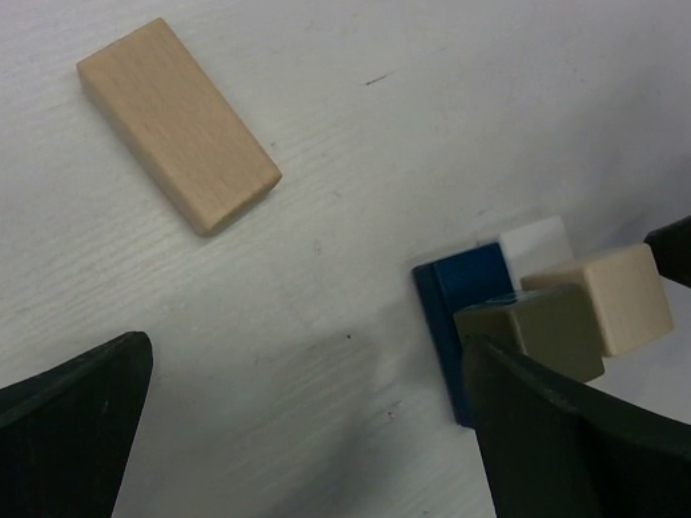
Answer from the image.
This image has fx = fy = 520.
Question: When you look at this picture and think about how far things are from the camera, which would you say is nearer, the point at x=364, y=120 or the point at x=79, y=201?
Answer: In this photo, of the point at x=364, y=120 and the point at x=79, y=201, the one closer to the camera is the point at x=79, y=201.

Question: Figure out the depth difference between the point at x=133, y=101 and the closer point at x=662, y=480
Answer: The camera's distance to the point at x=133, y=101 is greater than its distance to the point at x=662, y=480 by 84 millimeters.

Question: Depth reading at the point at x=318, y=123?
Answer: The camera is separated from the point at x=318, y=123 by 192 millimeters.

